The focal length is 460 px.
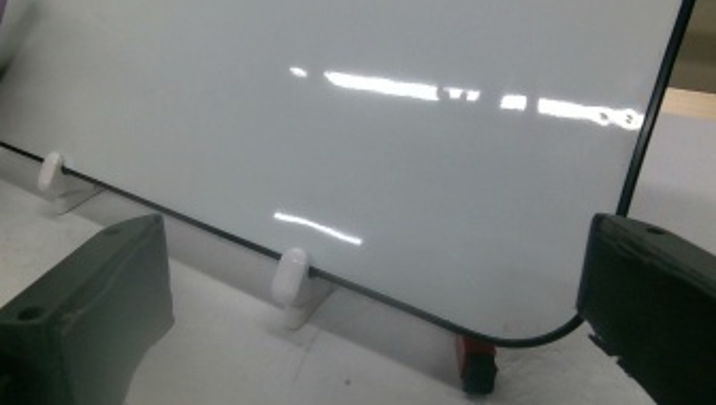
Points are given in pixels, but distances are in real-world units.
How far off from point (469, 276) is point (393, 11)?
107 mm

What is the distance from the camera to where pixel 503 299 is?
159 millimetres

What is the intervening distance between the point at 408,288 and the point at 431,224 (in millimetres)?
25

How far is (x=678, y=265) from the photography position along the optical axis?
3.03 inches

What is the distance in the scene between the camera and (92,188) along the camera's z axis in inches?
10.70

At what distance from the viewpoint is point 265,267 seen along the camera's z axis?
0.733 ft

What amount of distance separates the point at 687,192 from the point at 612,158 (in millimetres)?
148

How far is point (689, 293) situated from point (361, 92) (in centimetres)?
13.6

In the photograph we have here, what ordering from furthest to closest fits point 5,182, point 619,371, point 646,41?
point 5,182
point 619,371
point 646,41

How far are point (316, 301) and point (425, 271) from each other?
55 millimetres

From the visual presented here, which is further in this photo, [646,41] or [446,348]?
[446,348]

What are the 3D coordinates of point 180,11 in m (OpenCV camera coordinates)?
(-0.090, -0.097, 0.229)

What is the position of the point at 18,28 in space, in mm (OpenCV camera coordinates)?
(-216, -111, 280)

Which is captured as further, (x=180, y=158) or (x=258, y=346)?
(x=180, y=158)

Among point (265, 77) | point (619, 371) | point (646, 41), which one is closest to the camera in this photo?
point (646, 41)

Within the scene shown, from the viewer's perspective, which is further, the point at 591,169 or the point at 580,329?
the point at 580,329

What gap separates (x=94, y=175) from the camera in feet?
0.783

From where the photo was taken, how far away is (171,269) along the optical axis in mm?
224

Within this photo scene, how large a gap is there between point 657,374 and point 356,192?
0.387 ft

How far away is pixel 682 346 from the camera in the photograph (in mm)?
76

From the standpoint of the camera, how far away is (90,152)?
0.242 metres

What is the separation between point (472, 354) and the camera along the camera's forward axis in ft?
0.552

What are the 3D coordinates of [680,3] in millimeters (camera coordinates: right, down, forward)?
(100, -62, 149)
